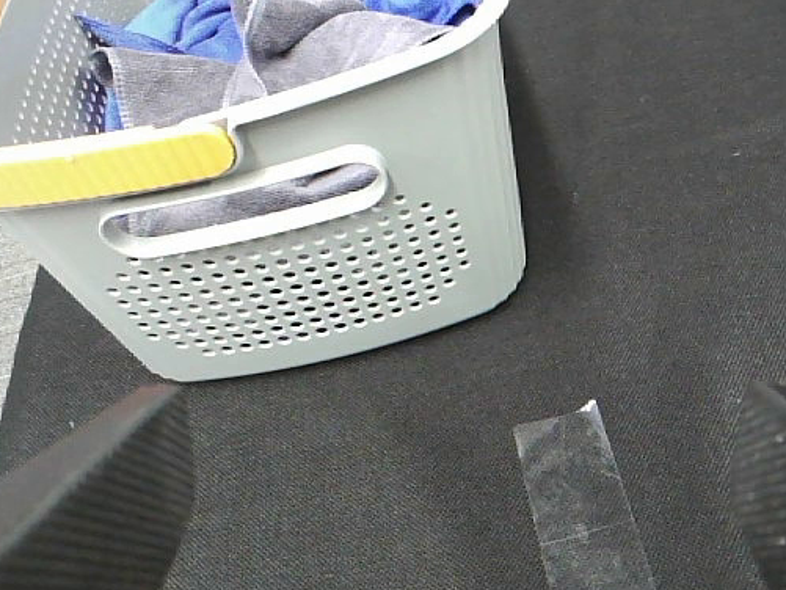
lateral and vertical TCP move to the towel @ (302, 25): left: 9.0 centimetres; up: 2.6 centimetres
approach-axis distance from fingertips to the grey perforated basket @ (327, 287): 24.4 centimetres
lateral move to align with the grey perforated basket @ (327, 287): left: 6.3 centimetres
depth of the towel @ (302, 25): 45.7 centimetres
